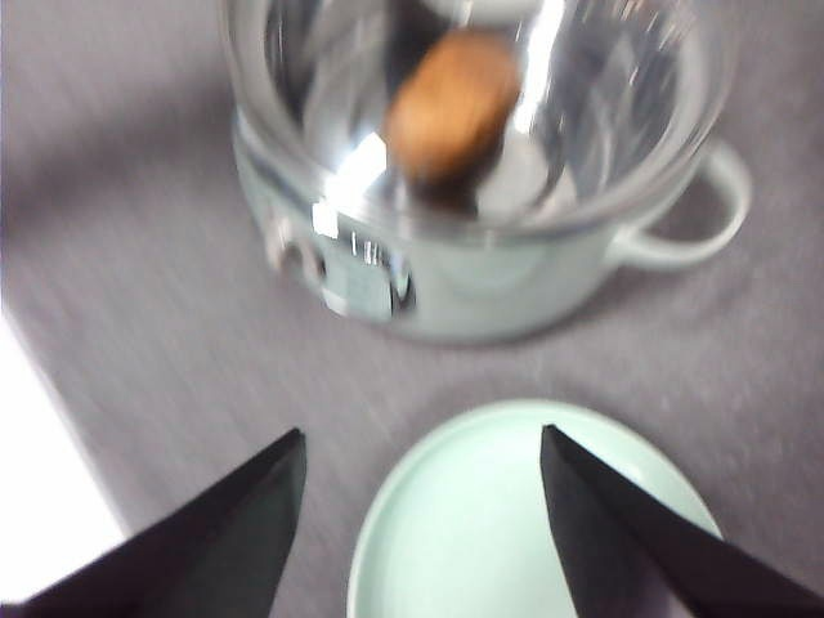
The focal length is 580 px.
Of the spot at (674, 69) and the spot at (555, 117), the spot at (555, 117) is lower.
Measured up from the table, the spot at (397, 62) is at forty-six millimetres.
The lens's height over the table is three hundred forty-nine millimetres.
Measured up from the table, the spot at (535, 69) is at fifty-three millimetres.
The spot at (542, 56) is sixty millimetres above the table.
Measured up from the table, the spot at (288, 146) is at one hundred thirty millimetres.
